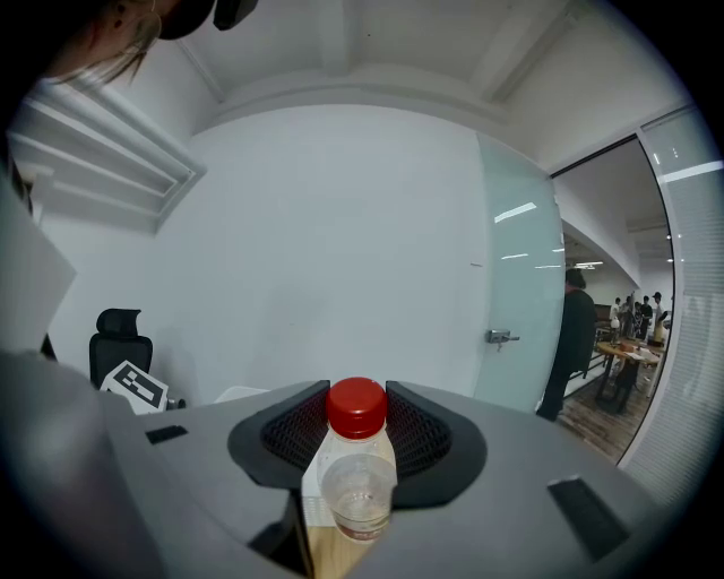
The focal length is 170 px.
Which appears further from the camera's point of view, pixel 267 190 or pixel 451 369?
pixel 451 369

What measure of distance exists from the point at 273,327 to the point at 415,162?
1.267 metres

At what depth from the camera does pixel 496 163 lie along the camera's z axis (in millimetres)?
793

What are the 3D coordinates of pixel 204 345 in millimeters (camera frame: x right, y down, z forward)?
(-987, 323, 844)

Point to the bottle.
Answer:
[356, 486]

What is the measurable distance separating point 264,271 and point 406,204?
86.2cm

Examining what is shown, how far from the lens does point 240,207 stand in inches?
32.33

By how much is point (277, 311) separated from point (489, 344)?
1.179 m

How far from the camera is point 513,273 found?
0.816 meters

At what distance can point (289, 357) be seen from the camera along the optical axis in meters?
0.877

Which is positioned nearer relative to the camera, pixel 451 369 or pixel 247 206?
pixel 247 206

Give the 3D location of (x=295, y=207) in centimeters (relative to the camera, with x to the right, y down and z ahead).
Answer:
(-34.5, -47.4, 83.9)

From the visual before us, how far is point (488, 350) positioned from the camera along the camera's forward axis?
0.806 meters

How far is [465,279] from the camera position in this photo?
2.954 ft

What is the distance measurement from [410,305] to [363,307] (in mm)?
249

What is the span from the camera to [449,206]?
2.874ft

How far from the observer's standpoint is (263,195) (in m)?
0.825
